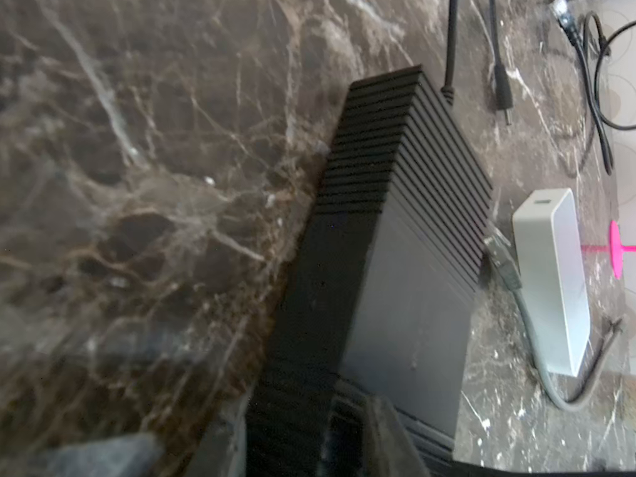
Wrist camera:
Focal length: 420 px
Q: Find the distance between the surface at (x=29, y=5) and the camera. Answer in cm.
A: 7.0 centimetres
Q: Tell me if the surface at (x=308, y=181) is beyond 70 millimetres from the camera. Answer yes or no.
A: Yes
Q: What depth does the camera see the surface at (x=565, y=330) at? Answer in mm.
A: 275 millimetres
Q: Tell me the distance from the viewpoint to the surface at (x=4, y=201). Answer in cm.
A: 6.9 centimetres
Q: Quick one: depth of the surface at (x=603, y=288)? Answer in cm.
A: 51.4 centimetres
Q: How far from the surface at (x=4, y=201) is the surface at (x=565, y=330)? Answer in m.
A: 0.297 metres
